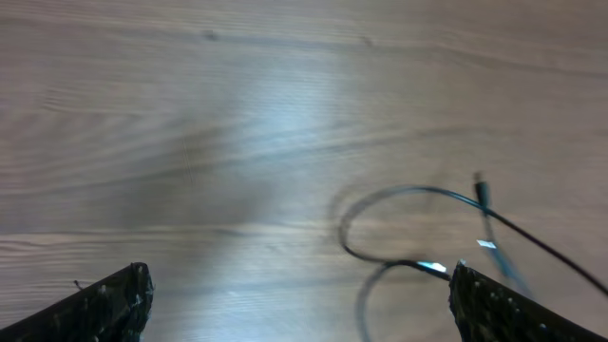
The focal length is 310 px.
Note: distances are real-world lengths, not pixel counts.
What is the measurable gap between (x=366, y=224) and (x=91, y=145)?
0.321 m

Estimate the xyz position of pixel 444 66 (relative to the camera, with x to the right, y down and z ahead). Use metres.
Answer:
(0.179, -0.135, 0.396)

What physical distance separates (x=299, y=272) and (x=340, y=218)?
0.268 feet

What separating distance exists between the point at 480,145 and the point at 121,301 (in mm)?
448

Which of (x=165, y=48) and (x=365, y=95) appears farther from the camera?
(x=365, y=95)

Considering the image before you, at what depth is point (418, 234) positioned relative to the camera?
0.408 metres

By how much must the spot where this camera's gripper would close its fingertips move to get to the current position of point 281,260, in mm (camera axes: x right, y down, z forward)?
(-27, 73, 275)

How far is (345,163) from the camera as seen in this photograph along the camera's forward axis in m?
0.378

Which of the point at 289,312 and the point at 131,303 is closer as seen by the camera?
the point at 131,303

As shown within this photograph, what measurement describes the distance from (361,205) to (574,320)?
0.413 m

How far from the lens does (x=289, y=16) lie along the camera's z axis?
34.9 cm

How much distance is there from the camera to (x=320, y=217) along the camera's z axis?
37.6cm

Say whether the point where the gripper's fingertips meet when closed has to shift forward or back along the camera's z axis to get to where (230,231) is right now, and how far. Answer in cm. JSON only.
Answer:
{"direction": "forward", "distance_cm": 25.9}

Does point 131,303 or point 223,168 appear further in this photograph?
point 223,168

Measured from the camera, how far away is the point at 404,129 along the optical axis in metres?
0.391

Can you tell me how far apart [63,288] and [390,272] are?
0.376m

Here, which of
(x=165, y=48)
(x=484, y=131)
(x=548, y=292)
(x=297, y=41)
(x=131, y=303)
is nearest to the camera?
(x=131, y=303)

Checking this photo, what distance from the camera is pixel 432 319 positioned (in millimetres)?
424

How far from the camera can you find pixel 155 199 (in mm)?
334

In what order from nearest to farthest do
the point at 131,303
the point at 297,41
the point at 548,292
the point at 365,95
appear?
the point at 131,303 → the point at 297,41 → the point at 365,95 → the point at 548,292

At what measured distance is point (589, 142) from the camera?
45.9 centimetres

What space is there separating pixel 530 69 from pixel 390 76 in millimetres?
214

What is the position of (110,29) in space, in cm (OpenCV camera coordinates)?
(-19.8, -14.4, 31.2)

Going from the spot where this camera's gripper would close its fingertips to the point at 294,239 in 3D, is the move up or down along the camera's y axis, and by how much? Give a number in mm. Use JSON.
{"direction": "down", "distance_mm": 48}

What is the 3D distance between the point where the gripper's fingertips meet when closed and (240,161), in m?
0.269

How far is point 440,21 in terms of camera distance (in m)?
0.390

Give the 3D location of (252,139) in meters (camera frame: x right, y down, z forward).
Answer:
(-0.060, -0.037, 0.351)
